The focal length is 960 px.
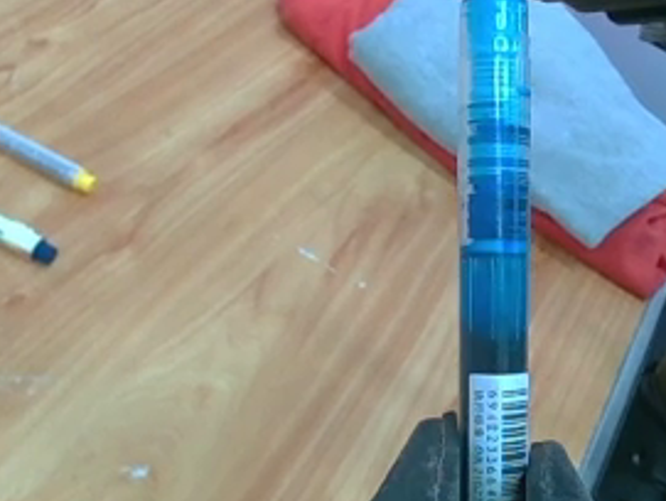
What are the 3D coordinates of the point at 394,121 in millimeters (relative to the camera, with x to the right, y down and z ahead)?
(40, -81, 617)

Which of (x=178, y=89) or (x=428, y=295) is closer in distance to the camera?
(x=428, y=295)

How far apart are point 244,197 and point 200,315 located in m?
0.09

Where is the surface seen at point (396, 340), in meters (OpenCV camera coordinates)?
(0.033, 0.046, 0.493)

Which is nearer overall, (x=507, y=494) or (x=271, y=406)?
(x=507, y=494)

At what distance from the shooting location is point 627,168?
0.59m

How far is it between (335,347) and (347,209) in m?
0.10

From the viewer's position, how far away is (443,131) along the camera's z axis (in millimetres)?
584

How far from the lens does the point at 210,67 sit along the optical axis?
599 mm

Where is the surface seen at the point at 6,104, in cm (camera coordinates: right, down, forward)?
(-16.2, -7.3, 52.9)

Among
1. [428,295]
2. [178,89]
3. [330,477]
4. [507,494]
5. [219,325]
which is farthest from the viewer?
[178,89]

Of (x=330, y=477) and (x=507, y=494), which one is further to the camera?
(x=330, y=477)

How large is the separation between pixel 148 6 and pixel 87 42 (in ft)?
0.20

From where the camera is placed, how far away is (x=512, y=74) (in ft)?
0.41

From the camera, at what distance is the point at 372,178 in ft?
1.89

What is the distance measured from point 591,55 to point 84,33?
33.2 cm

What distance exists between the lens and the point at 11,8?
58.2 centimetres

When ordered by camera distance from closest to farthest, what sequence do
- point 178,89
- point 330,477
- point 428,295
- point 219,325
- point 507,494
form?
point 507,494 < point 330,477 < point 219,325 < point 428,295 < point 178,89

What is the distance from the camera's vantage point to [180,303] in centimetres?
47.1

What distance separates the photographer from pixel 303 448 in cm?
43.3

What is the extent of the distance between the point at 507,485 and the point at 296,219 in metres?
0.42

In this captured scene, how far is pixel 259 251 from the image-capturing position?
508mm

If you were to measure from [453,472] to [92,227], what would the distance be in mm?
391
